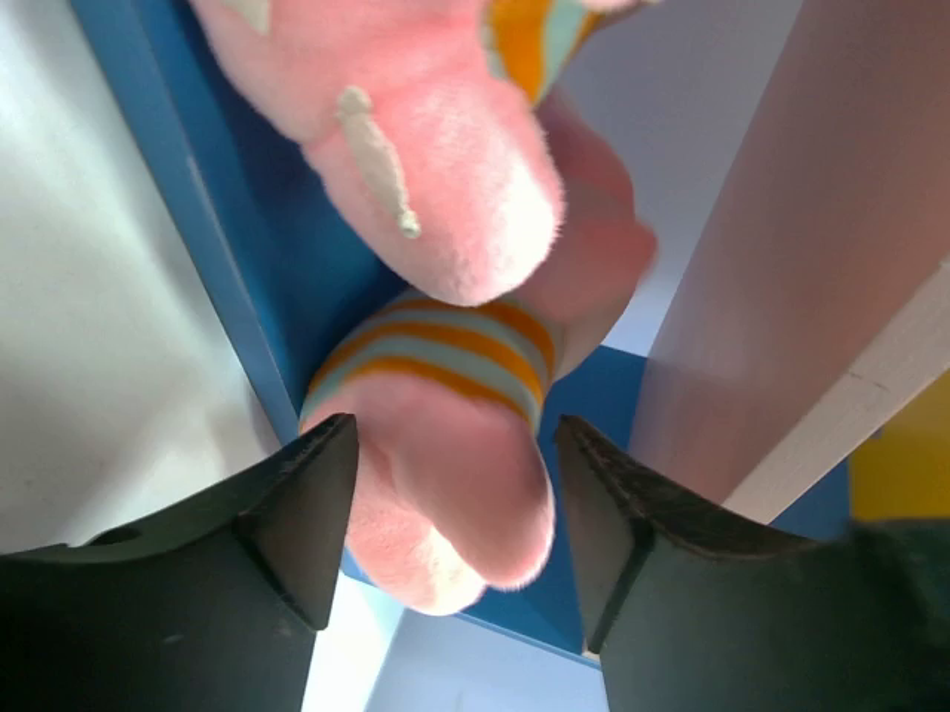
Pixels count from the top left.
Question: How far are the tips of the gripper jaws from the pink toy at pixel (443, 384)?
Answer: The distance from the fingertips to the pink toy at pixel (443, 384) is 0.5 inches.

